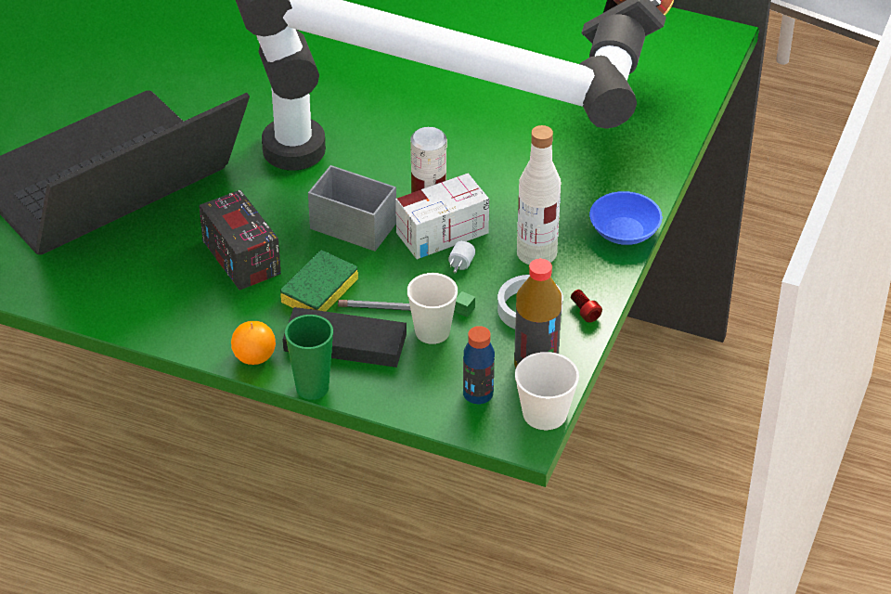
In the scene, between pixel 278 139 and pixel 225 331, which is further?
pixel 278 139

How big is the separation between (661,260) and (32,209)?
129.0 centimetres

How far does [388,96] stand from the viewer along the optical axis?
3420 millimetres

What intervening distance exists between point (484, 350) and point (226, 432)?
1135mm

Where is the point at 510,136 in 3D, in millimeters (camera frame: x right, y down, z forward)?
(101, -251, 3349)

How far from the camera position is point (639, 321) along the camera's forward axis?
13.491ft

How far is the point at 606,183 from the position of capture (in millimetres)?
3271

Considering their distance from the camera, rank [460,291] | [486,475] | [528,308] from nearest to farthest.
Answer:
[528,308], [460,291], [486,475]

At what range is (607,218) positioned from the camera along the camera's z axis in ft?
10.507

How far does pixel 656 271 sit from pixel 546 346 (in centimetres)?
111.6

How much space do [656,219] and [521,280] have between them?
24.3 centimetres

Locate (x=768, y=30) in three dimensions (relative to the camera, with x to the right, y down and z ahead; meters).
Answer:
(0.724, -0.597, 4.771)

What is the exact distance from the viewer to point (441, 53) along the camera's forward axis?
310.3cm

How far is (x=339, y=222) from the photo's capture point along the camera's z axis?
10.353 feet

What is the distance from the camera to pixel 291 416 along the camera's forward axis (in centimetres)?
393.4

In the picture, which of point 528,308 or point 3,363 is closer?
point 528,308

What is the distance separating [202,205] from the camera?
312.3cm
